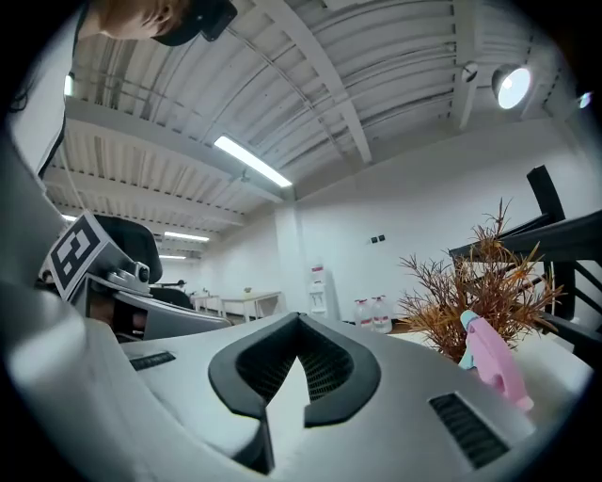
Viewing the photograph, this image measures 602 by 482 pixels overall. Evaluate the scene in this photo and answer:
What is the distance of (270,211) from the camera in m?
3.554

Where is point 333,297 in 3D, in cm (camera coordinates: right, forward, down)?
(59.6, 247.8, 106.5)

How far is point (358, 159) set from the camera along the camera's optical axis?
2.442 meters

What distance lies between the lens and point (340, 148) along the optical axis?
233.0 centimetres

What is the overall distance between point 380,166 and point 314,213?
155.6cm

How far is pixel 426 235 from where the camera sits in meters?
1.750

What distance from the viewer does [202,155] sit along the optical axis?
165.6 centimetres

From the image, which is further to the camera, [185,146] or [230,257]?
[230,257]

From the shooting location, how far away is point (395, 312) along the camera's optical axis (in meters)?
1.884

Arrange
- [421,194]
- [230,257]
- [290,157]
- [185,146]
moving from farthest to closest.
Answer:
[230,257], [290,157], [421,194], [185,146]

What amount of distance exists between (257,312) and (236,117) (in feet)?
13.570

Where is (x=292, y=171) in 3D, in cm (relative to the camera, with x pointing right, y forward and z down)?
(-18.7, 277.8, -139.9)

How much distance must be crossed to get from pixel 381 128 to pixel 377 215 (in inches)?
63.13

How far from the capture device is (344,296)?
2379 mm

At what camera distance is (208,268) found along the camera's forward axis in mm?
5072

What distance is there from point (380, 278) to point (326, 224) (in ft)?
4.458

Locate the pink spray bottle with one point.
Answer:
(494, 362)

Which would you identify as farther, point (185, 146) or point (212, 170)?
point (212, 170)
